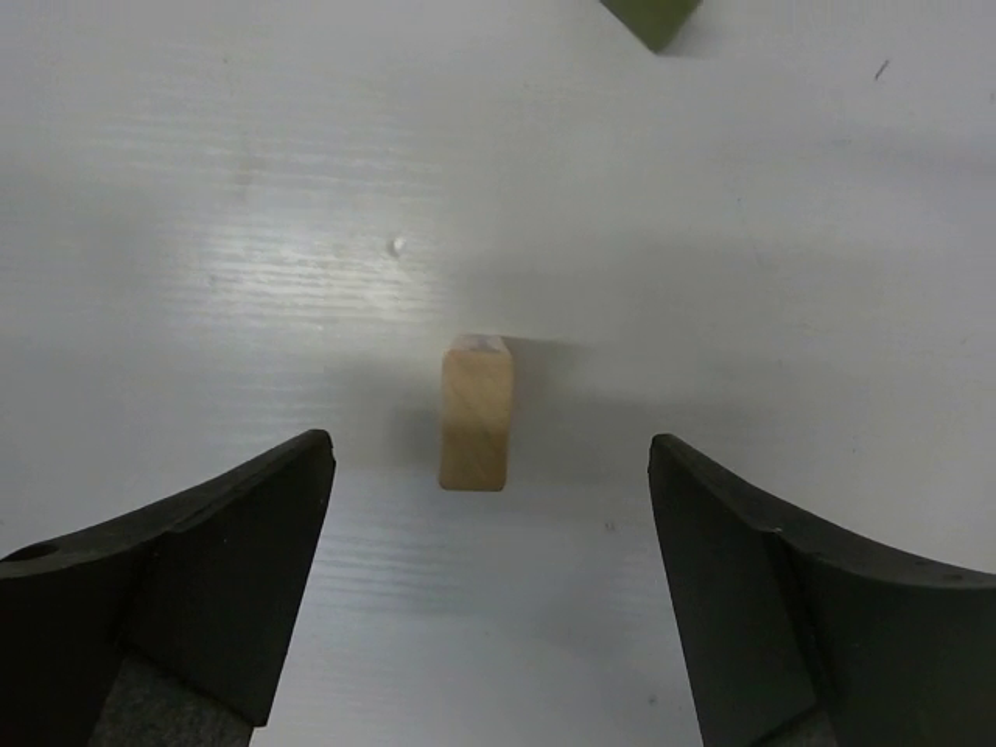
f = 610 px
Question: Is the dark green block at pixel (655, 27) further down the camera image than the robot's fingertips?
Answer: no

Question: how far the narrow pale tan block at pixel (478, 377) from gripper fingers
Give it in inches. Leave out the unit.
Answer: 1.2

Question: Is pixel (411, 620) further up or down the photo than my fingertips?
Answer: down

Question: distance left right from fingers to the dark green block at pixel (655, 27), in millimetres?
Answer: right: 44

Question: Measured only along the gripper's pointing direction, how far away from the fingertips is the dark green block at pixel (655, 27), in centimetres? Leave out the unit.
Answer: 9.5

